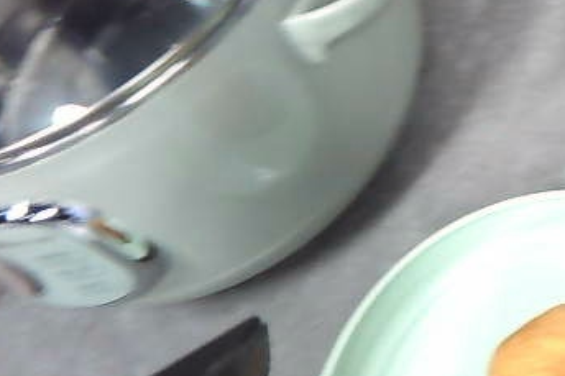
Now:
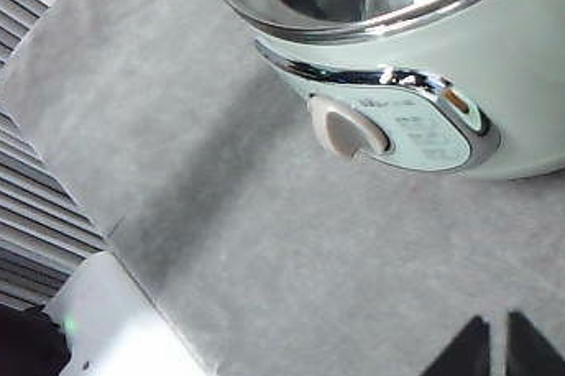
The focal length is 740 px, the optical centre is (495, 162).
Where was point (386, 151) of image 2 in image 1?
[37, 293]
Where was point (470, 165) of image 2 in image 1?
[138, 292]
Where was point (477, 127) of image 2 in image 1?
[139, 252]
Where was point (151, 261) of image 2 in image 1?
out of view
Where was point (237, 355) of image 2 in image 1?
out of view
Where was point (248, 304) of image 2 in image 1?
out of view
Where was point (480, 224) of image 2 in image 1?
[167, 353]
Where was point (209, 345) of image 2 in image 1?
out of view
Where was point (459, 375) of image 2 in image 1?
on the gripper
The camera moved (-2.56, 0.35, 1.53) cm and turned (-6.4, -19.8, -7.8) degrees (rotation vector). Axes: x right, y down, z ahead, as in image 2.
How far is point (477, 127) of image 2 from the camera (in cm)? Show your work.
In image 1: (139, 252)
Lens distortion: small
Corrected for the turn = (139, 252) rotated by (6.4, 19.8, 7.8) degrees = (417, 136)
Disparity in x = 417 - 477 = -60 px
Pixels from centre = 417 - 495 = -78 px
Depth = (focal length * move right - pixels from centre * move ahead) / disparity = (740 * (-2.56) - (-78) * 1.53) / (-60) = (-1894.4 - (-119.34)) / (-60) = -1775.06 / (-60) = 29.6 cm
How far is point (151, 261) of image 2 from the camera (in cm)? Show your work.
In image 1: out of view, so can't triangulate
Depth ≈ 48.0 cm
